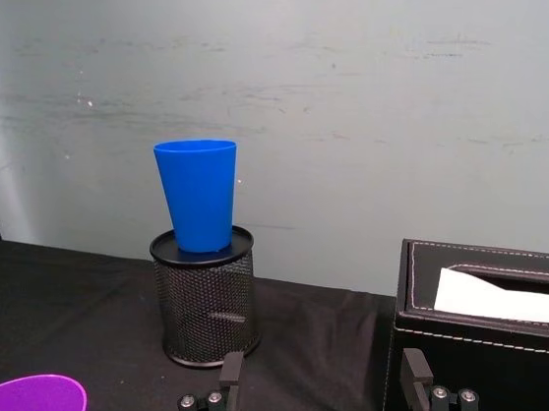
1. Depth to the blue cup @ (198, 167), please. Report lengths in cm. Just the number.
27.4
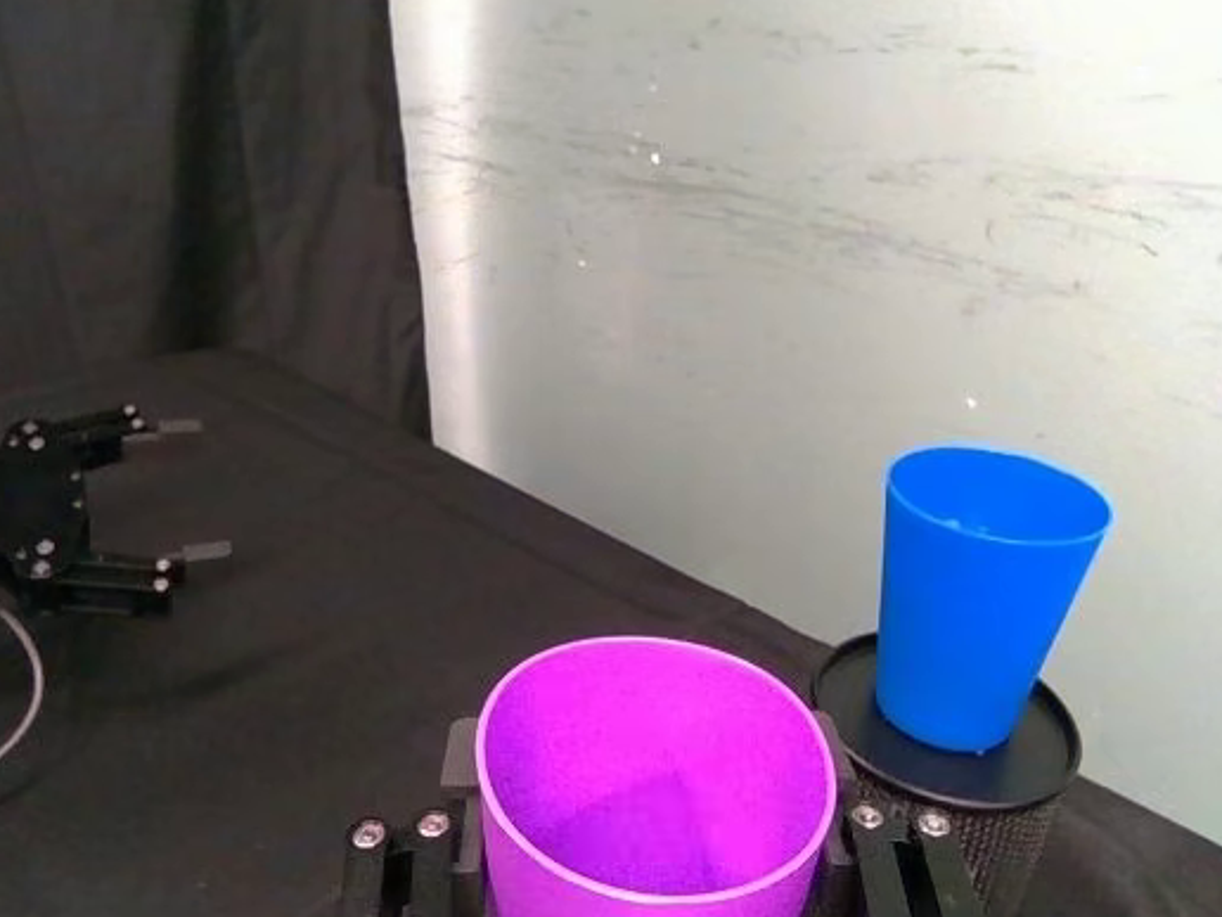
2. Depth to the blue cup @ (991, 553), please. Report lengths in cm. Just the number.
25.3
